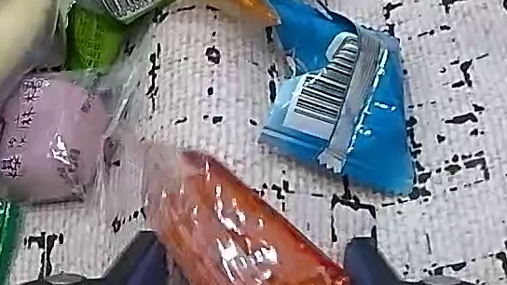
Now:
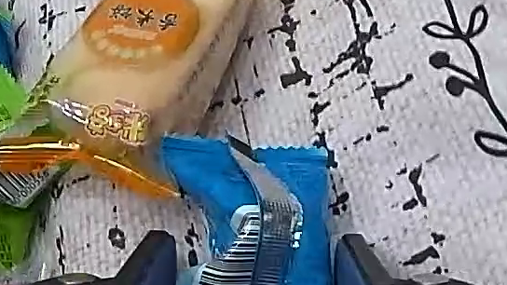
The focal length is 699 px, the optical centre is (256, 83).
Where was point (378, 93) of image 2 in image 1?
[446, 1]
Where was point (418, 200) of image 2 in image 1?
[466, 82]
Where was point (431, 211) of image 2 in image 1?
[475, 91]
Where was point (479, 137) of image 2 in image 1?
out of view
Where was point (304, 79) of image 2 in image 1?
out of view
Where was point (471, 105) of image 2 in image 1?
out of view
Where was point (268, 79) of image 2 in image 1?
out of view
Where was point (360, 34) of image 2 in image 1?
out of view
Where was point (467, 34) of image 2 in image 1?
out of view
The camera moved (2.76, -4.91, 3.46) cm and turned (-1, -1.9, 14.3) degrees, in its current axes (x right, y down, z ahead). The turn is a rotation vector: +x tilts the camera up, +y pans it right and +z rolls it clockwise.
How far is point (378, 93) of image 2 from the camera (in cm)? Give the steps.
Same point in image 1: (446, 1)
Lens distortion: too large to triangulate
Depth by eye ~ 18.8 cm
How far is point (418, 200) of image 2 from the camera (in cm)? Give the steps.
Same point in image 1: (466, 82)
Lens distortion: too large to triangulate
Depth by eye ~ 16.7 cm
